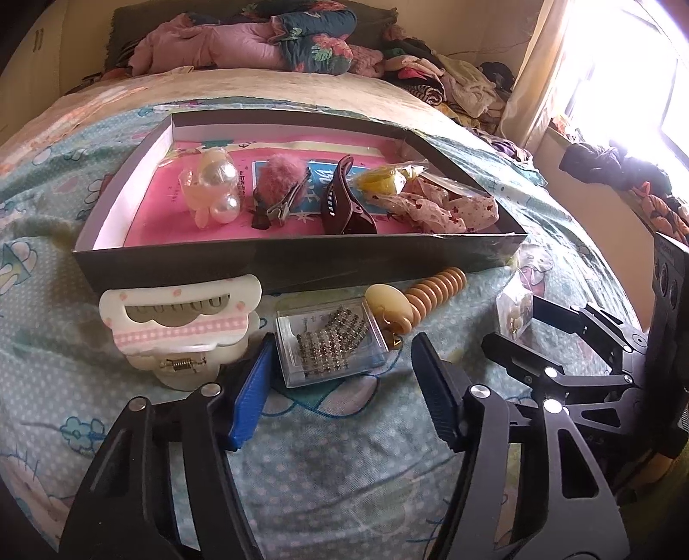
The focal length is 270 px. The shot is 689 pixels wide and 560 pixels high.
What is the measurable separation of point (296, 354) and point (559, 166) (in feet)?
6.462

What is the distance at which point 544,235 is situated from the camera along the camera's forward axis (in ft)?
0.936

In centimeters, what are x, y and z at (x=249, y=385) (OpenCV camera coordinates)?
(-3.1, 3.7, 7.9)

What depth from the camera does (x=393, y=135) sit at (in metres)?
0.313

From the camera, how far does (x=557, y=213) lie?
378 millimetres

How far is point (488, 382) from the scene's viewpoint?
0.130 metres

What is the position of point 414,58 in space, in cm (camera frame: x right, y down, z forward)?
(42.8, -131.9, 118.4)

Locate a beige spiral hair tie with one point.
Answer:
(435, 288)

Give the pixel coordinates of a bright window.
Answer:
[637,77]

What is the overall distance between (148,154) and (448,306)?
0.852 feet

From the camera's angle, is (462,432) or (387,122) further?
(387,122)

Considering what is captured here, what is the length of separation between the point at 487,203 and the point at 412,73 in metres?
1.589

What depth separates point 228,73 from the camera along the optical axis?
0.651 meters

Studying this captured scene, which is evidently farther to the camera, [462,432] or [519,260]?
[519,260]

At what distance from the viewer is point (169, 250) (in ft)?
0.294

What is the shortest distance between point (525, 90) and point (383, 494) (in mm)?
2126

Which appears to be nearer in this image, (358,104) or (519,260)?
(519,260)

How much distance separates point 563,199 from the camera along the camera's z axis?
1201mm

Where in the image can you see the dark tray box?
(301, 258)

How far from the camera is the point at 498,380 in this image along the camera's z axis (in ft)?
0.433
